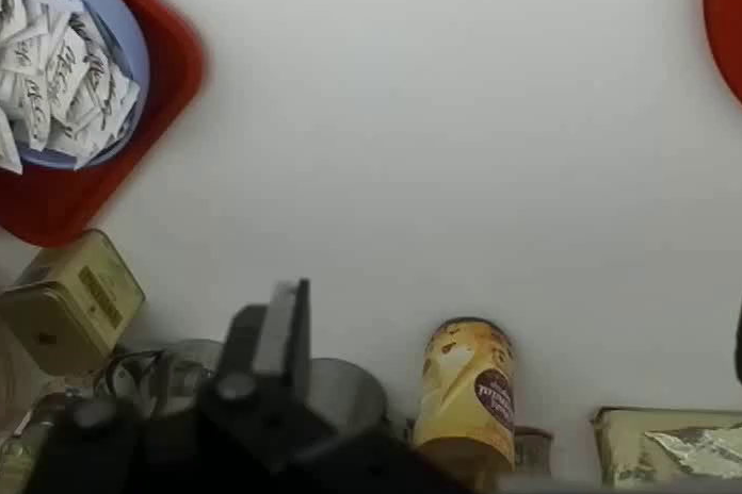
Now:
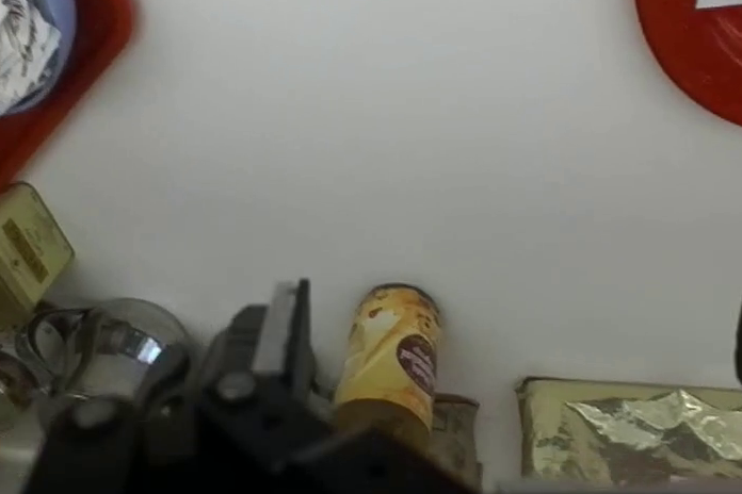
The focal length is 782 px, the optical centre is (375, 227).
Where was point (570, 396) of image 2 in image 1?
[649, 426]
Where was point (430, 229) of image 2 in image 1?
[499, 262]
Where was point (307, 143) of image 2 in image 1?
[376, 182]
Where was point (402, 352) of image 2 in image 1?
[480, 388]
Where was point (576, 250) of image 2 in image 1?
[649, 278]
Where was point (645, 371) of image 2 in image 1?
[723, 397]
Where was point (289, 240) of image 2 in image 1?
[358, 277]
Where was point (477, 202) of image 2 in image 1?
[547, 234]
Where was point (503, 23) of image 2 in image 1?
[571, 58]
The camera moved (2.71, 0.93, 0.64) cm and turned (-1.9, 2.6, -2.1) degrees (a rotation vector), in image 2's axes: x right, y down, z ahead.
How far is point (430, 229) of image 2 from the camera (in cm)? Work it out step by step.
In image 1: (499, 262)
Lens distortion: small
With the camera's turn undone = (499, 262) rotated by (1.9, -2.6, 2.1) degrees = (462, 240)
Parallax in x = 462 − 430 = 32 px
Pixels from centre = 462 − 375 = 87 px
Depth = (focal length × move right − pixels from centre × move ahead) ÷ parallax = (782 × 2.71 − 87 × 0.64) ÷ 32 = (2119.22 − 55.68) ÷ 32 = 2063.54 ÷ 32 = 64.5 cm
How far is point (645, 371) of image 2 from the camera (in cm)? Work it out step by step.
In image 1: (723, 397)
Lens distortion: small
With the camera's turn undone = (723, 397) rotated by (1.9, -2.6, 2.1) degrees = (673, 379)
Parallax in x = 673 − 645 = 28 px
Pixels from centre = 673 − 375 = 298 px
Depth = (focal length × move right − pixels from centre × move ahead) ÷ parallax = (782 × 2.71 − 298 × 0.64) ÷ 28 = (2119.22 − 190.72) ÷ 28 = 1928.5 ÷ 28 = 68.9 cm
